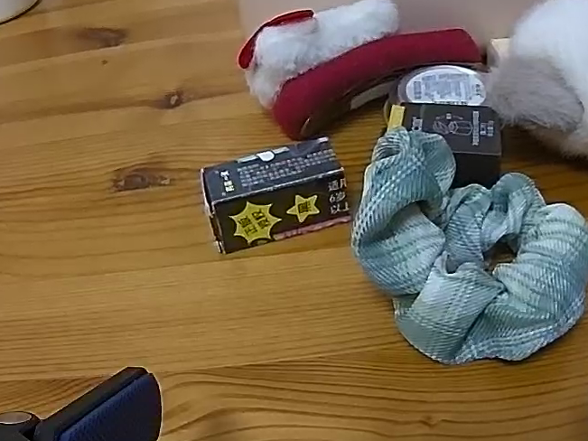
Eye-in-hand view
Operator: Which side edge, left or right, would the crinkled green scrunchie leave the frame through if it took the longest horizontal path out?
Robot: left
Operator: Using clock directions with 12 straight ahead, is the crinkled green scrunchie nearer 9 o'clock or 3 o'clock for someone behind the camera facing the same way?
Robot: 3 o'clock
